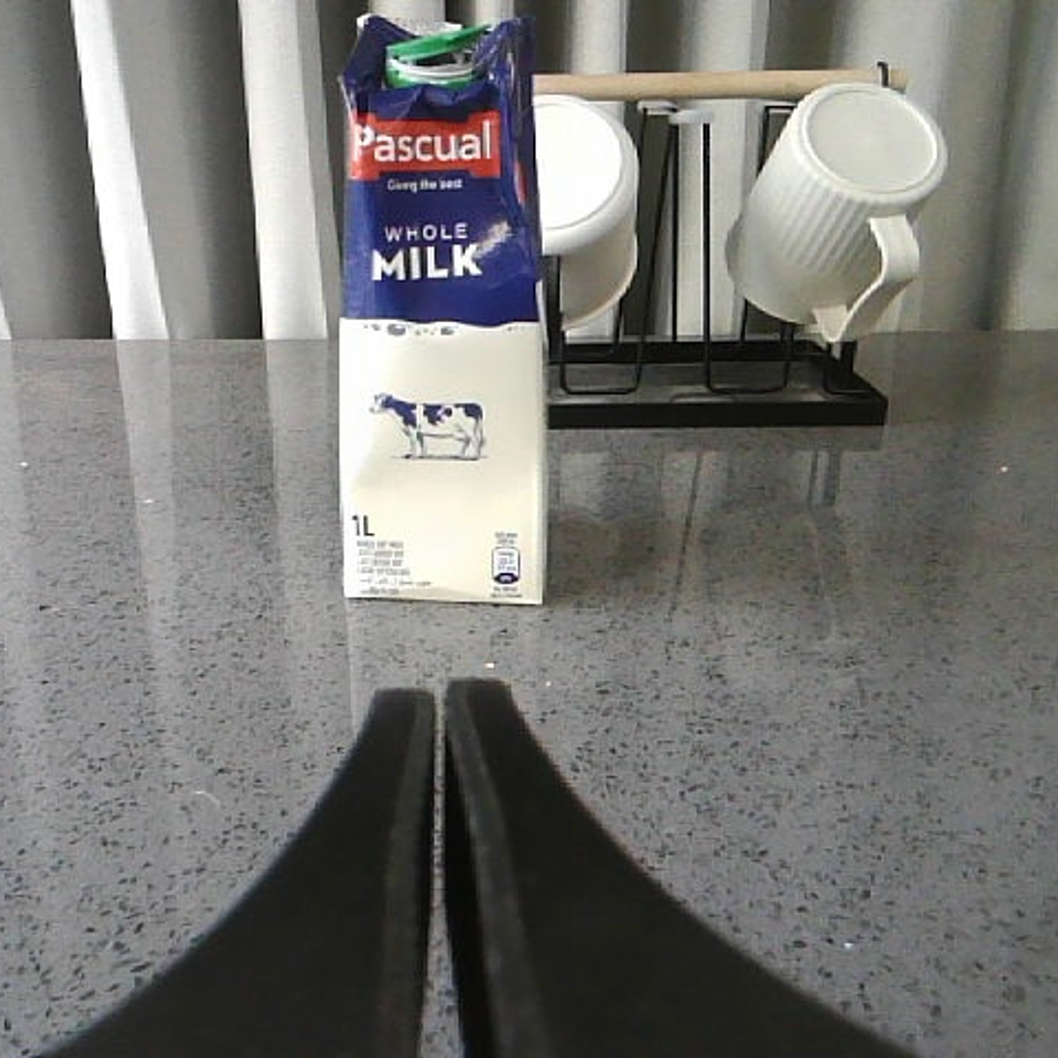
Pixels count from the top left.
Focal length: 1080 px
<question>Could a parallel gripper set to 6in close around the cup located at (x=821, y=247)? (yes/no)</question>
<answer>yes</answer>
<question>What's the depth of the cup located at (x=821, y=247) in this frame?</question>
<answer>roughly 52.6cm</answer>
